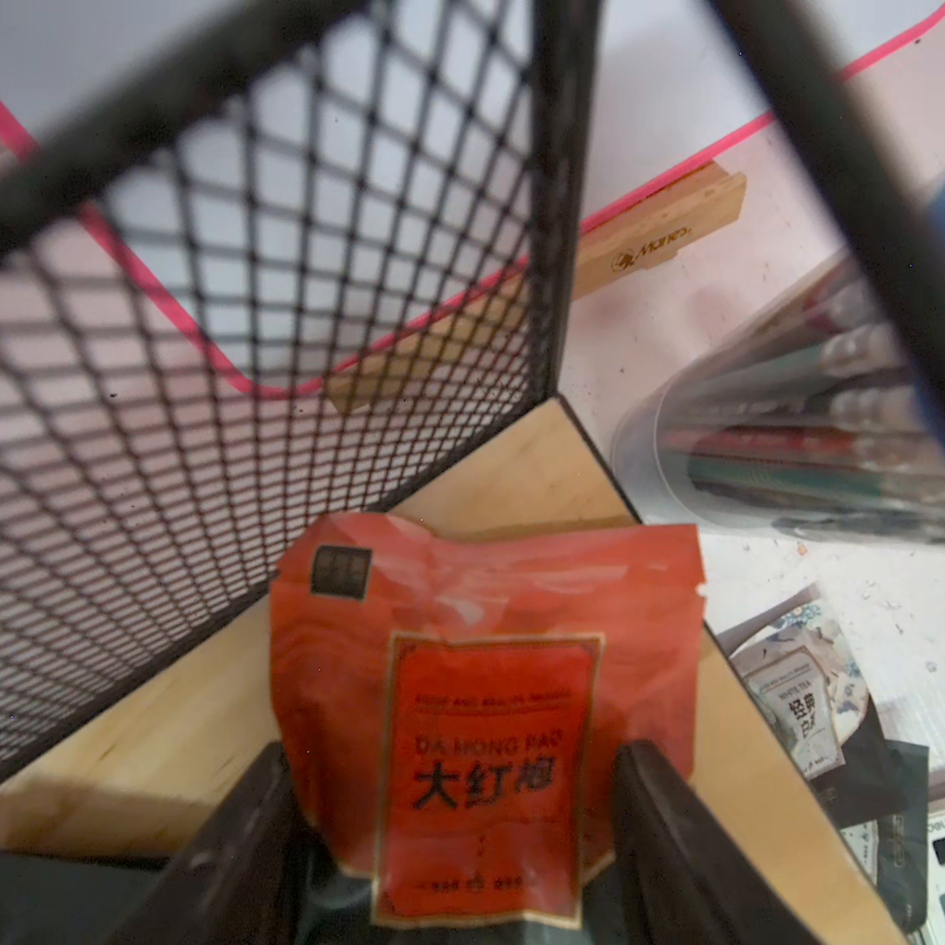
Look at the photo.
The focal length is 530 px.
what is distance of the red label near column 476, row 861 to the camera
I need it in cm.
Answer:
7.9cm
